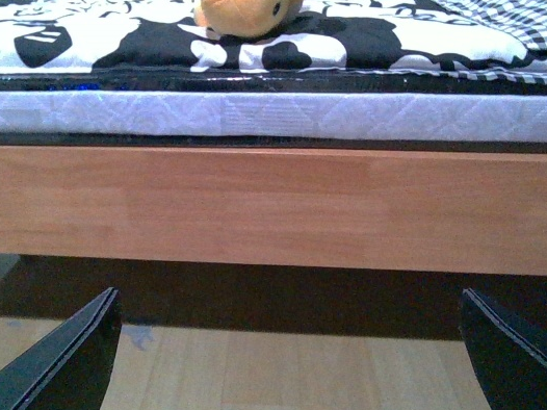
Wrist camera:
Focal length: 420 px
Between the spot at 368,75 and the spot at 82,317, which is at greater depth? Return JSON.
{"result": "spot at 368,75"}

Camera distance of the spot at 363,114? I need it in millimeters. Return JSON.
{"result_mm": 453}

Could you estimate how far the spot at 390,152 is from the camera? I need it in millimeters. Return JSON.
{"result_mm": 462}

